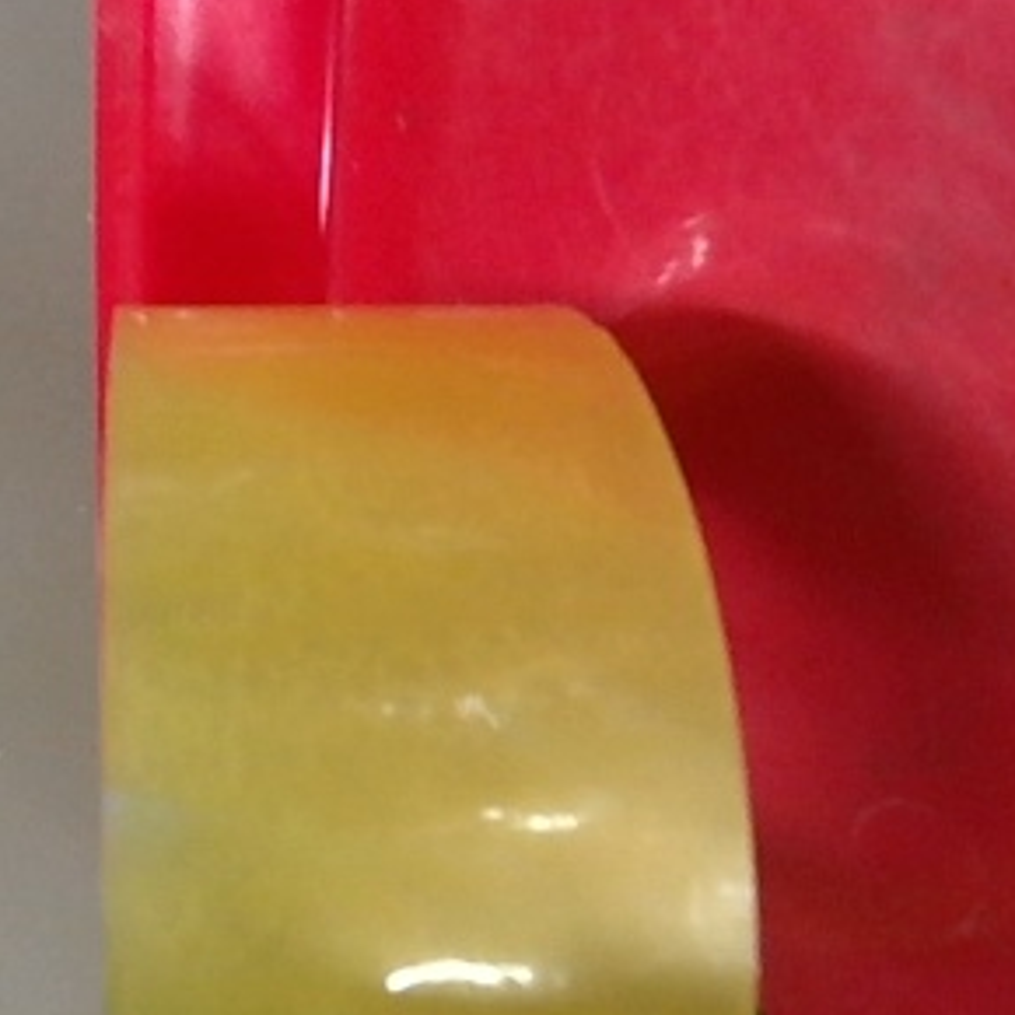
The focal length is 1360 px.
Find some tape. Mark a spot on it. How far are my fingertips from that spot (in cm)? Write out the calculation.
Where the fingertips would meet: at (245, 929), depth ≈ 16.4 cm
Tape: at (432, 841), depth ≈ 10.8 cm
Ahead = object depth − fingertip depth = 10.8 − 16.4 = -5.6 cm
Right of the fingertips ≈ 1.9 cm
Down from the fingertips ≈ -2.7 cm
Straight-line distance = √(ahead² + right² + down²) = √((-5.6)² + 1.9² + (-2.7)²) = 6.5 cm
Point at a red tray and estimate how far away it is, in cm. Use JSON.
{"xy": [897, 1], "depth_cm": 13.8}
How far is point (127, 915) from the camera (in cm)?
10.7
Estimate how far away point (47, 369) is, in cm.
30.1
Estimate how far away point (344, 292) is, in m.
0.215
